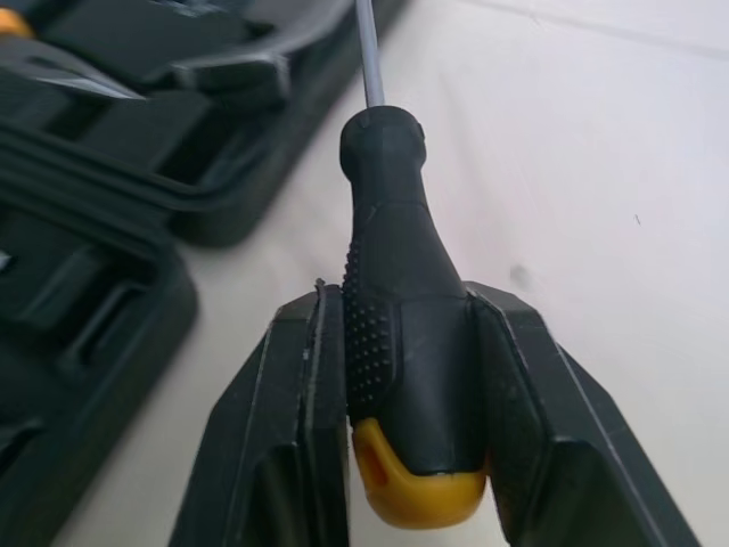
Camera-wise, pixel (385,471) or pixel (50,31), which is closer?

It's pixel (385,471).

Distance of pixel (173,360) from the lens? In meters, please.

The camera is 0.147 meters from pixel (173,360).

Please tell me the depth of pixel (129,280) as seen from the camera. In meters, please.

0.141 meters, roughly.

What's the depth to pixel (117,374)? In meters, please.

Approximately 0.119 meters.

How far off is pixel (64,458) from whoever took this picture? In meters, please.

Its depth is about 0.109 meters.

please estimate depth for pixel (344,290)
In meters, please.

Depth: 0.089 meters.

